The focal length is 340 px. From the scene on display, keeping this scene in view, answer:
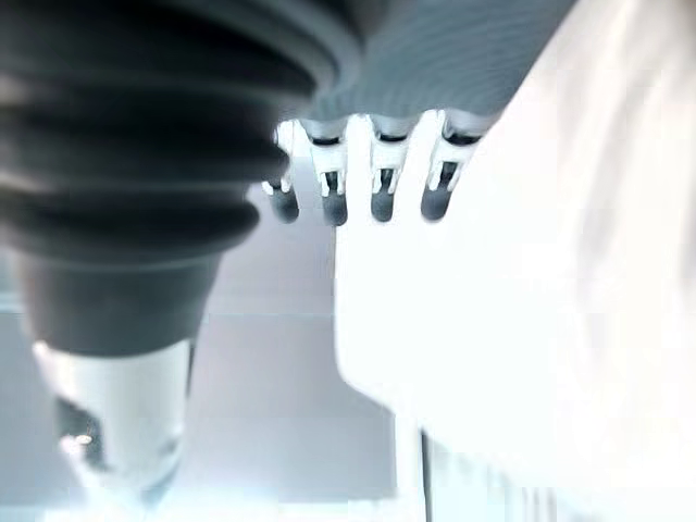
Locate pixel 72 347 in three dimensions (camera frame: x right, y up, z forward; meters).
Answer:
(-0.052, -0.014, 0.069)

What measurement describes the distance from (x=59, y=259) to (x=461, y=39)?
0.088 meters

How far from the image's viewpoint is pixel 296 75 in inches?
2.46

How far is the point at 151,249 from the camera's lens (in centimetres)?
6.1

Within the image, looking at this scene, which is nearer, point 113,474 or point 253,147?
point 253,147

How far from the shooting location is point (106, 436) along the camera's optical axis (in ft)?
0.267

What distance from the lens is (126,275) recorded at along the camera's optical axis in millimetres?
63

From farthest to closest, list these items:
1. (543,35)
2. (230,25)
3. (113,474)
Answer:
(113,474)
(543,35)
(230,25)

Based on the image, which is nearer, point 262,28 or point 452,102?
point 262,28

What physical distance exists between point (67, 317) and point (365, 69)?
0.080 meters

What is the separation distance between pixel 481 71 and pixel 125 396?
11.2 centimetres

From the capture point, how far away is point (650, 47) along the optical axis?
19.6 cm

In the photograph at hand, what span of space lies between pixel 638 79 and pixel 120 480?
0.321 metres

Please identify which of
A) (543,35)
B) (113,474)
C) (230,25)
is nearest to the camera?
(230,25)

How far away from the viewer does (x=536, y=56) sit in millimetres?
80

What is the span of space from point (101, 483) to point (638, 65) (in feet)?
1.086

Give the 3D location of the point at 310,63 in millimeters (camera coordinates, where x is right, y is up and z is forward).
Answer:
(-4, 39, 63)

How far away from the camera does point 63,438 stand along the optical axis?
0.269 feet

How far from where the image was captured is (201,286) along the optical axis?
0.074 m

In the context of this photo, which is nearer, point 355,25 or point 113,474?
point 355,25

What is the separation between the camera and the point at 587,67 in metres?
0.230

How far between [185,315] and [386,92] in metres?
0.074

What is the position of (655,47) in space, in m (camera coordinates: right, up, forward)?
(0.187, 0.133, 0.194)
